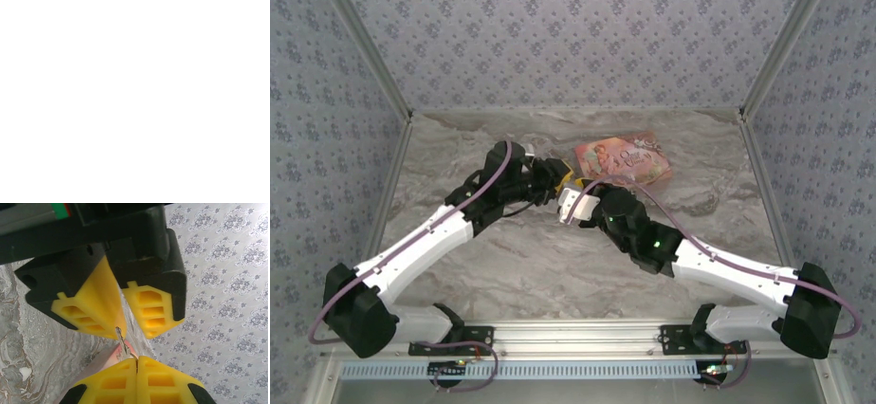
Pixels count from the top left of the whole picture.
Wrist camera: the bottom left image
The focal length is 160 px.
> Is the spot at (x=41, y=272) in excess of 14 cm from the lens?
no
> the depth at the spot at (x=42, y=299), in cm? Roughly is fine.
about 7 cm
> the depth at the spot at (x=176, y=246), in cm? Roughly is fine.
about 6 cm
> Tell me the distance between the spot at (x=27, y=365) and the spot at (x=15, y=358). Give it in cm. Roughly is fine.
about 2 cm
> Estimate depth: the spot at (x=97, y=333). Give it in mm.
about 104 mm
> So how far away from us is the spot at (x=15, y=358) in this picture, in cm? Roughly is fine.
about 27 cm
